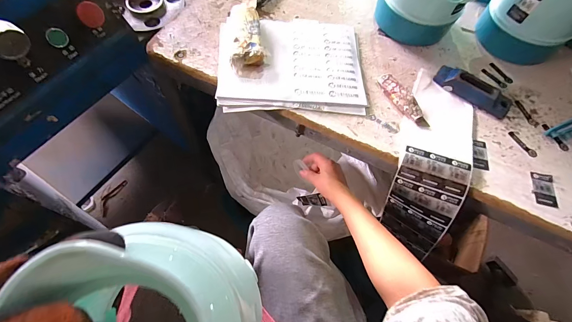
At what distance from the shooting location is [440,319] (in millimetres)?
285

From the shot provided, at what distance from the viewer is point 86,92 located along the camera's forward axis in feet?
1.775

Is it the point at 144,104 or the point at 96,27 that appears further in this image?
the point at 144,104

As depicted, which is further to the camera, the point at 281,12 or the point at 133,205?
the point at 133,205

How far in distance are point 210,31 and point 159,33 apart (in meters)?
0.093

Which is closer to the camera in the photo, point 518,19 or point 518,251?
point 518,19

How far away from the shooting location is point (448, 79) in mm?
529

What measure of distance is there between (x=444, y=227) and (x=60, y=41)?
687 mm

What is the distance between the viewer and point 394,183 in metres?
0.480

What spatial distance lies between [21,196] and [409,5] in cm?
80.1

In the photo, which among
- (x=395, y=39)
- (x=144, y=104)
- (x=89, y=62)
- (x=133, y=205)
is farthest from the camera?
(x=133, y=205)

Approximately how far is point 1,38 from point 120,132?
2.435ft

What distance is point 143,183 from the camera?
1121 mm

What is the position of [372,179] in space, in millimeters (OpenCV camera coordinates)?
(166, 35, 564)

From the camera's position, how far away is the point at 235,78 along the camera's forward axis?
0.495m

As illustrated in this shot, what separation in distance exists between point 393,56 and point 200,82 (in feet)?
1.229

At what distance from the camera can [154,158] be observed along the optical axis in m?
1.113

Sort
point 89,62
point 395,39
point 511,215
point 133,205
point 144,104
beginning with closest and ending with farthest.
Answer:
point 511,215 → point 89,62 → point 395,39 → point 144,104 → point 133,205

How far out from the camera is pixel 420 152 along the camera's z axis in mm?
459

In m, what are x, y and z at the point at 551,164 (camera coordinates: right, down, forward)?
(0.432, 0.005, 0.478)

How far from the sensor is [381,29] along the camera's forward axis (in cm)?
60.9

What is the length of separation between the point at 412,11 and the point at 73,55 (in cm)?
59.8

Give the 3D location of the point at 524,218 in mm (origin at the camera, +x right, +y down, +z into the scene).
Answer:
(360, 87, 443)
